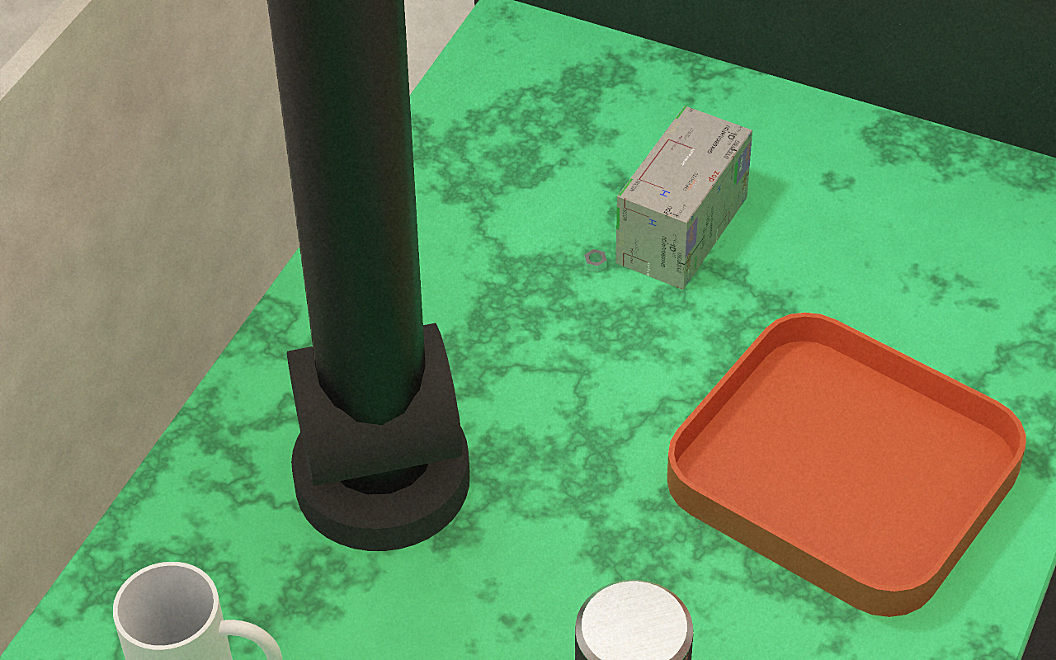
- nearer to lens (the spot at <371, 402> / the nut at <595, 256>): the spot at <371, 402>
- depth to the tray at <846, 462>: 1.56 m
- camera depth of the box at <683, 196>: 1.64 m
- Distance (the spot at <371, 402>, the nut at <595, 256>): 0.33 m
